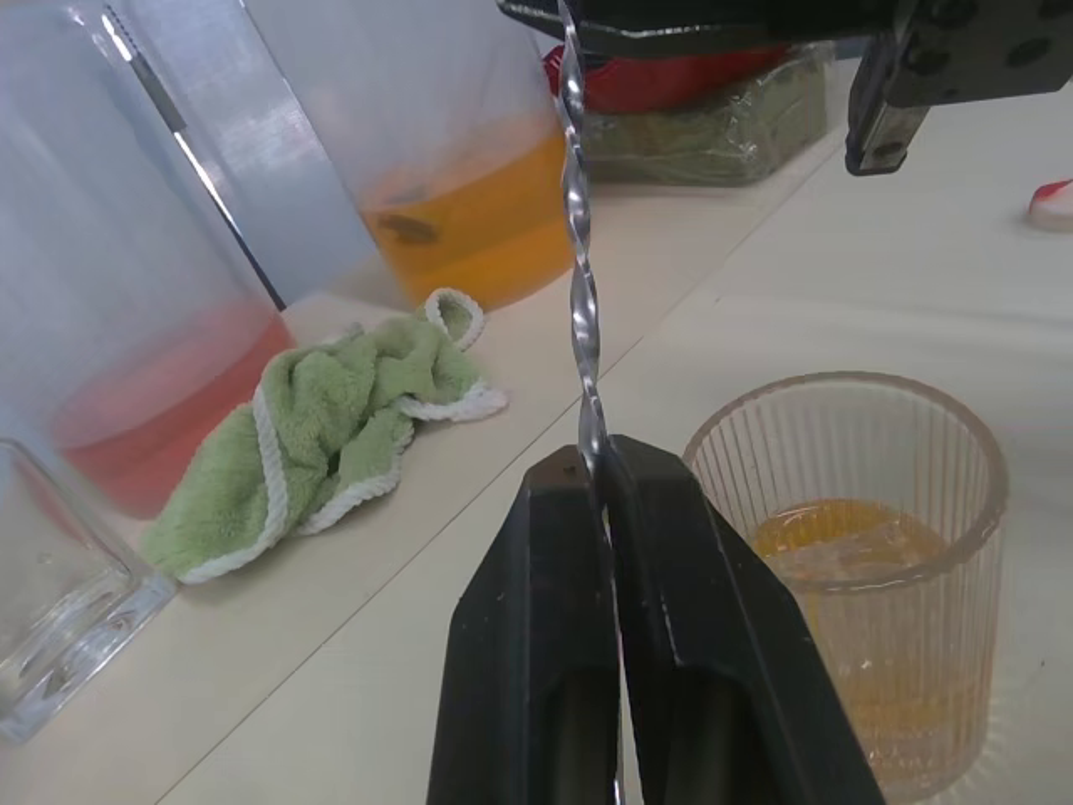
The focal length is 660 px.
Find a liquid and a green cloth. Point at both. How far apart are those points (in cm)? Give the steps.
Liquid: pixel (475, 227), depth ≈ 44.4 cm
Green cloth: pixel (304, 453), depth ≈ 34.2 cm
Offset in the image plane ≈ 16.4 cm
Depth offset = 44.4 - 34.2 = 10.2 cm
Total distance = √(offset in the image plane² + depth offset²) = √(16.4² + 10.2²) = 19.3 cm
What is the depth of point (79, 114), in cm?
34.4
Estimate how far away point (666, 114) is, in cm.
50.0
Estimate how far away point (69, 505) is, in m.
0.325
